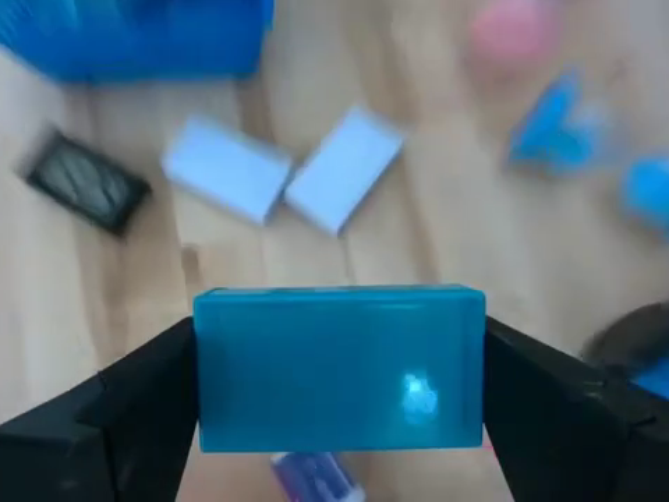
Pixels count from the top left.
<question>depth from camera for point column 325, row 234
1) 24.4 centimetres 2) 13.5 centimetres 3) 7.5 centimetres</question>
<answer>1)</answer>
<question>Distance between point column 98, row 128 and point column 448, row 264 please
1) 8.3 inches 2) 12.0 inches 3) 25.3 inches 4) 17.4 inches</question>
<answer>1)</answer>
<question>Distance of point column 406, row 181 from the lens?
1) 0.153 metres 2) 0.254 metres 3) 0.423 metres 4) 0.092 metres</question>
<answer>2)</answer>
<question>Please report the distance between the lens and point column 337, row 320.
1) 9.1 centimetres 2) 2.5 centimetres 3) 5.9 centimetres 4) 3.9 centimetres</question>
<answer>1)</answer>
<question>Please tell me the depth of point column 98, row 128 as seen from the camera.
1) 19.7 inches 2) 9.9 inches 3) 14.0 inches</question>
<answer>2)</answer>
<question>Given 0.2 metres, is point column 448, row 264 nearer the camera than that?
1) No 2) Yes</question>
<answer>1)</answer>
